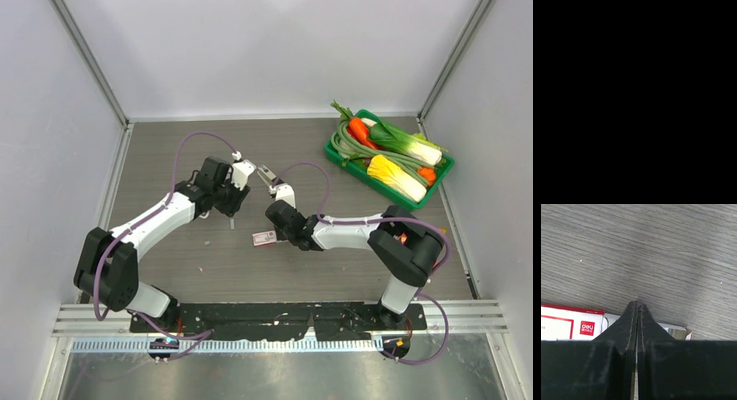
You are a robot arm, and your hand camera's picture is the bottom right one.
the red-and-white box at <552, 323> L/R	Left.
